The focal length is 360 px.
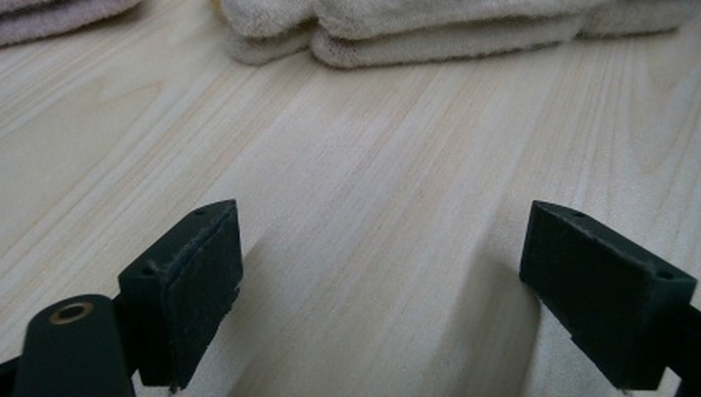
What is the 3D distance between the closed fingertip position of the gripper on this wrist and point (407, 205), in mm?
9

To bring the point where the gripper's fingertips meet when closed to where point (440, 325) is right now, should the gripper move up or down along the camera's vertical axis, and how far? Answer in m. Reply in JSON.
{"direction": "down", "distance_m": 0.027}

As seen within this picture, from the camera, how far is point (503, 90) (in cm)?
13.7

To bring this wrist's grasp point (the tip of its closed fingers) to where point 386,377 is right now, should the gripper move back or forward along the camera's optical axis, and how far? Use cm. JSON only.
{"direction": "back", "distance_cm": 2.3}

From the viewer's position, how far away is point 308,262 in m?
0.104

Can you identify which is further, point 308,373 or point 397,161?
point 397,161

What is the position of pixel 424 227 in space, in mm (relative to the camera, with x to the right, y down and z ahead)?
(23, 9, 109)

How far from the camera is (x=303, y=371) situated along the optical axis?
90 mm

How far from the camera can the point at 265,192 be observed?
0.377ft

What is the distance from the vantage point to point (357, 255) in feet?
0.344

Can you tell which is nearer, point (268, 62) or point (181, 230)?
point (181, 230)

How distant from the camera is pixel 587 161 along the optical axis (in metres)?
0.121

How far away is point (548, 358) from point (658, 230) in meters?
0.057

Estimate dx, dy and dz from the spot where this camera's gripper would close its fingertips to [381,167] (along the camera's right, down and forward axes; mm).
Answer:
(0, -17, 7)

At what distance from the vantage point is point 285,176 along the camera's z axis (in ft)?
0.387

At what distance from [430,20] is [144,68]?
0.113m

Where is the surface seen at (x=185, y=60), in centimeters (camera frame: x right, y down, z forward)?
(-6.6, -5.5, 14.3)

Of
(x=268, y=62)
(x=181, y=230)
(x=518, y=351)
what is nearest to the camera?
(x=181, y=230)

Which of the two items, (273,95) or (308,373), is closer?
(308,373)

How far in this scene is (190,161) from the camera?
0.395 ft

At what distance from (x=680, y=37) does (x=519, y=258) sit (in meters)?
0.133

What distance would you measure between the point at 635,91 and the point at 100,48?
0.214 metres

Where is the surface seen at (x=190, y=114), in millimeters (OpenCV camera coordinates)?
(-57, -30, 130)

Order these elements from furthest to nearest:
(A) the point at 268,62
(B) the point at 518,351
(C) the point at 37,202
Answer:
(A) the point at 268,62 > (C) the point at 37,202 > (B) the point at 518,351

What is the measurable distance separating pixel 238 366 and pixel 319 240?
0.129ft

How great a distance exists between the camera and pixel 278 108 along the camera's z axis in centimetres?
13.2

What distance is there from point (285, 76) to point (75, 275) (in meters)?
0.095
